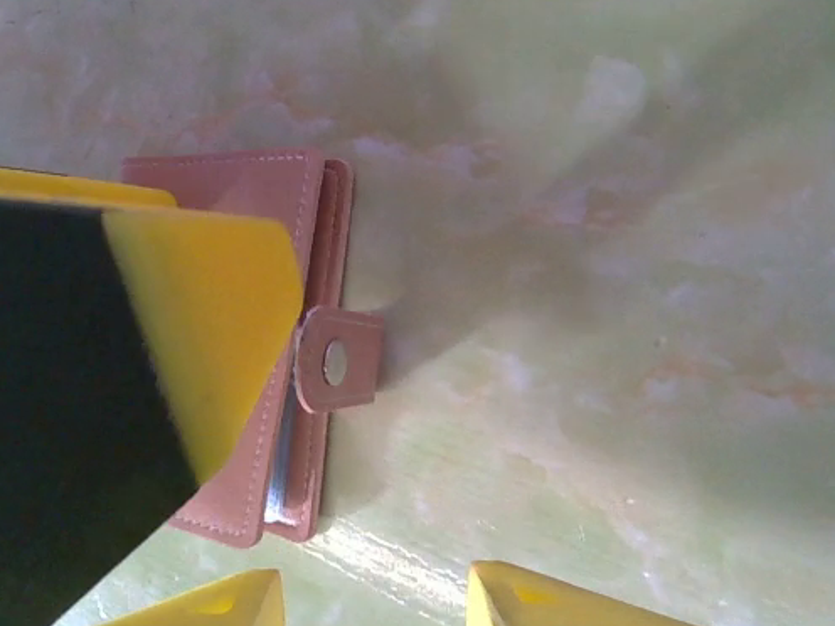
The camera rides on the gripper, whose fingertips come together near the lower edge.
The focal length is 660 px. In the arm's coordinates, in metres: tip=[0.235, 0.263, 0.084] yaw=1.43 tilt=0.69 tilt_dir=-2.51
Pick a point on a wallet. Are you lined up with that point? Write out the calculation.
Wallet: at (268, 485)
Going straight down, the gripper lands at: (524, 502)
Gap right in the image: about -0.062 m
Gap up in the image: about 0.003 m
Image right, in the arm's axes = (cos(yaw), sin(yaw)) = (cos(1.43), sin(1.43)) = (0.140, 0.990)
Image up, in the arm's axes = (-sin(yaw), cos(yaw)) = (-0.990, 0.140)
Move = gap right * image right + gap up * image up = -0.062 * (0.140, 0.990) + 0.003 * (-0.990, 0.140) = (-0.012, -0.061) m
Target = tip + move = (0.235, 0.263) + (-0.012, -0.061) = (0.223, 0.202) m
Distance to move = sqrt((-0.012)^2 + (-0.061)^2) = 0.062 m
Lined up (within 0.02 m)? 0.062 >= 0.02, so no
